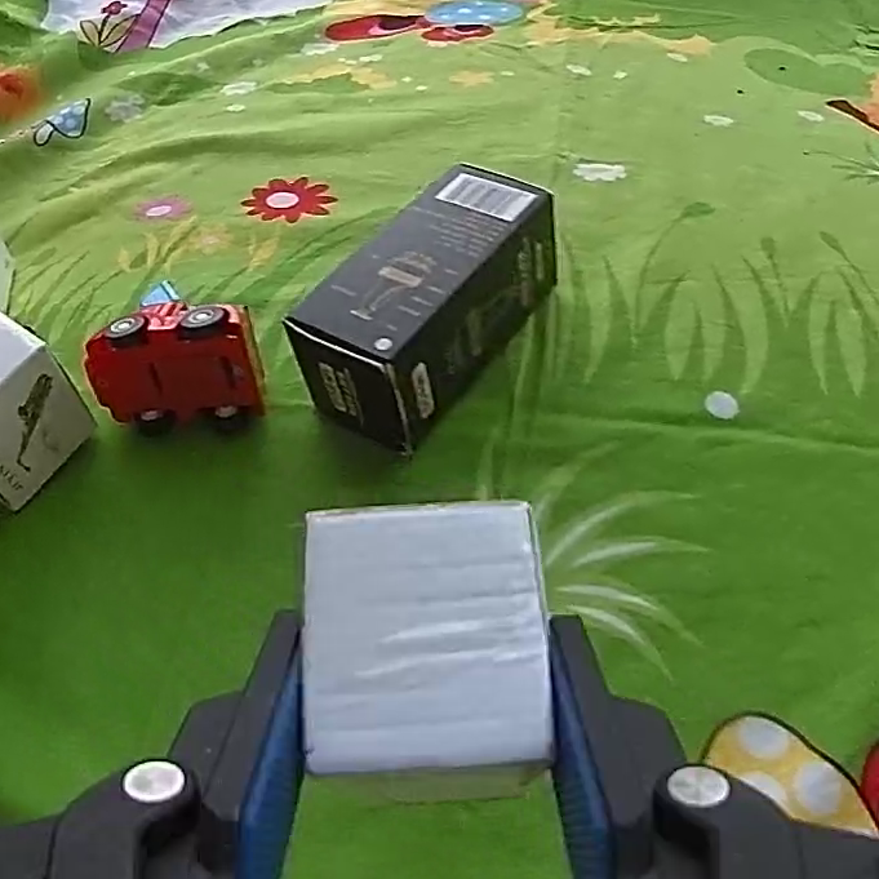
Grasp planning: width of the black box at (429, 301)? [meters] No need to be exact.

It measures about 0.05 m.

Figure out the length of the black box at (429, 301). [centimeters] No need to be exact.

Around 9 cm long.

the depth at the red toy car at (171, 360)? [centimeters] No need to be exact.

The red toy car at (171, 360) sits about 23 cm away.

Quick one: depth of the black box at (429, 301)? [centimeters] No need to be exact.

Depth: 21 cm.

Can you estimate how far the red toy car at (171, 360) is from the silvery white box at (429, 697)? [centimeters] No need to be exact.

Straight line: 16 cm.

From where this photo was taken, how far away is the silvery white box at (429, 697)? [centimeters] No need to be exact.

That's 10 cm.

